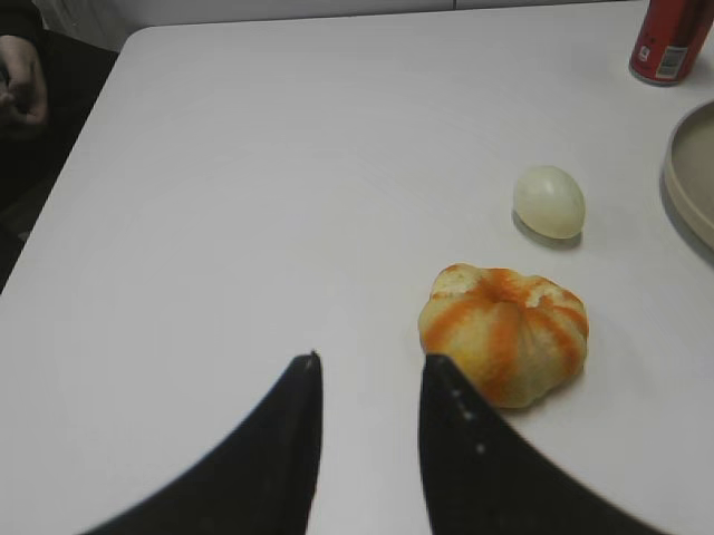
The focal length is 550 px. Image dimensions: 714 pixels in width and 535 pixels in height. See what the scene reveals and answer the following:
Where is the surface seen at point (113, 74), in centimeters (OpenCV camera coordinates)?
(-26.3, -18.9, 59.7)

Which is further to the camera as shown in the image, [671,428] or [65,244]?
[65,244]

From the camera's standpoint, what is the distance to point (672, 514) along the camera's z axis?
0.29 m

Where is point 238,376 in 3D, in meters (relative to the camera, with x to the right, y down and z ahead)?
(-0.077, 0.082, 0.355)

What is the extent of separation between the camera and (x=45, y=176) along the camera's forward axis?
845 mm

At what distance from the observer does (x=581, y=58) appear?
54.8 cm

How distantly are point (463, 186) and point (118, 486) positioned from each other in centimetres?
31.9

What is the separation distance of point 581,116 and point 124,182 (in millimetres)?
407

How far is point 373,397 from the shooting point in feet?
1.11

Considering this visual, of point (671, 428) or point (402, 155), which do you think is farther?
point (402, 155)

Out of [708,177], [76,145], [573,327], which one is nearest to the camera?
[573,327]

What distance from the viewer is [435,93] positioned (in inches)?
20.80

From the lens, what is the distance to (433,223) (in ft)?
1.39

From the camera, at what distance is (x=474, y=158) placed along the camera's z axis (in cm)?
46.6

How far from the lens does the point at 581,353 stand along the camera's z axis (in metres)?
0.31

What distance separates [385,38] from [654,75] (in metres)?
0.27

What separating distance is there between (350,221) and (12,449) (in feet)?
0.88

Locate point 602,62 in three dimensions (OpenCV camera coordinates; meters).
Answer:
(0.240, -0.182, 0.540)

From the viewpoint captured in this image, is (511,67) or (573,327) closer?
(573,327)

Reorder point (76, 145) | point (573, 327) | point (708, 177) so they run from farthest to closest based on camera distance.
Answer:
1. point (76, 145)
2. point (708, 177)
3. point (573, 327)

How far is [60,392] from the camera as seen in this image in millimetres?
360

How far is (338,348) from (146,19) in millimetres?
512

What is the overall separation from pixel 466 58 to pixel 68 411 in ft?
1.54
